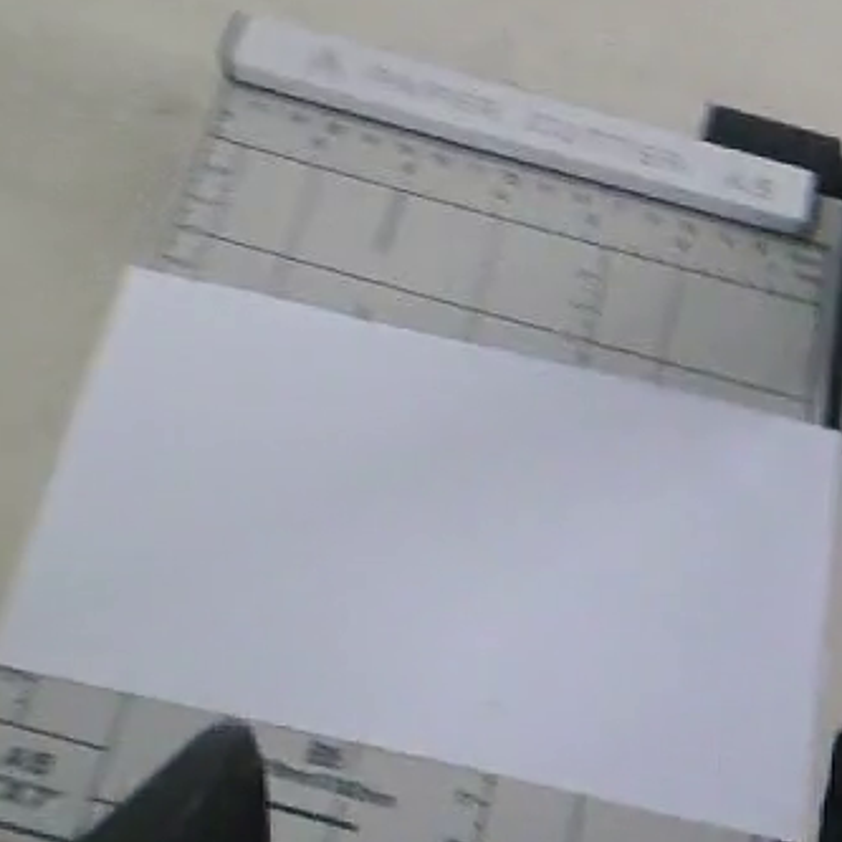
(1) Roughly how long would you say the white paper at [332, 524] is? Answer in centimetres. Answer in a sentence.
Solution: In real life, the white paper at [332, 524] is about 18.6 centimetres long.
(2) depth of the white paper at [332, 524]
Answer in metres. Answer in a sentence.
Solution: The depth of the white paper at [332, 524] is 0.295 metres.
